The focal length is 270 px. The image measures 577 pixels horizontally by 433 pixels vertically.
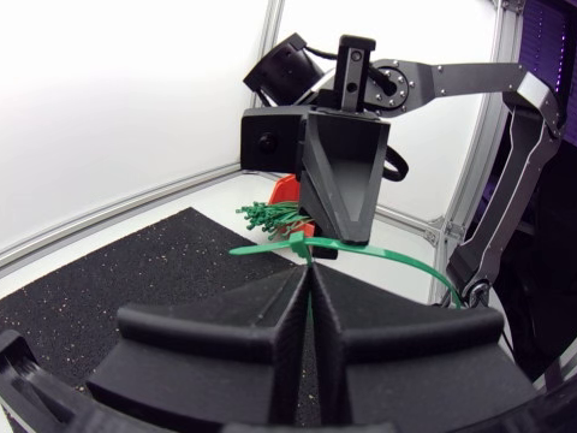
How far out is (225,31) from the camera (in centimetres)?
65.2

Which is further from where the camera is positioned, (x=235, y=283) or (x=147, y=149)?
(x=147, y=149)

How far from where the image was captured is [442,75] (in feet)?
0.74

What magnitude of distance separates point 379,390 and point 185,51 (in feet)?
2.52

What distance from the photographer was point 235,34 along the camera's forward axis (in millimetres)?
687

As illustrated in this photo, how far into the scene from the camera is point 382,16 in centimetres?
58.8

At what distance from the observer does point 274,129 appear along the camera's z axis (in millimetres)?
187

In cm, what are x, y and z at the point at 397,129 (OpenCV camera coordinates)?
(30.9, -24.7, 70.4)

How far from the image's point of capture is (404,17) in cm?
56.0

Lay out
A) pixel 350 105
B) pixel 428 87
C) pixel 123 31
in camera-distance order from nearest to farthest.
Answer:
pixel 350 105, pixel 428 87, pixel 123 31

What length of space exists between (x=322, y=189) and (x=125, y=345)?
0.10 m

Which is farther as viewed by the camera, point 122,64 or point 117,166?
point 117,166

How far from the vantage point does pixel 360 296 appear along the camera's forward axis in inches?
2.49

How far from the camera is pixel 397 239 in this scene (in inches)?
27.72

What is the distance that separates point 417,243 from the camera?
2.304 ft

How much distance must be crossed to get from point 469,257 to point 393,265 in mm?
279

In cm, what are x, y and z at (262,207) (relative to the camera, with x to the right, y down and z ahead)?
(-5.2, -1.8, 54.3)

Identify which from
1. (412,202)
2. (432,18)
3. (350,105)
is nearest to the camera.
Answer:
(350,105)

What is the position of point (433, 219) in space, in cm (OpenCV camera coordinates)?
(43.2, 1.5, 73.6)

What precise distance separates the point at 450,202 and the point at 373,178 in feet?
2.28

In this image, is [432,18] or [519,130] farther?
[432,18]

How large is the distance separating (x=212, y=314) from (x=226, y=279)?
0.44 metres

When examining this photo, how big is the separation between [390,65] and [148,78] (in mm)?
573
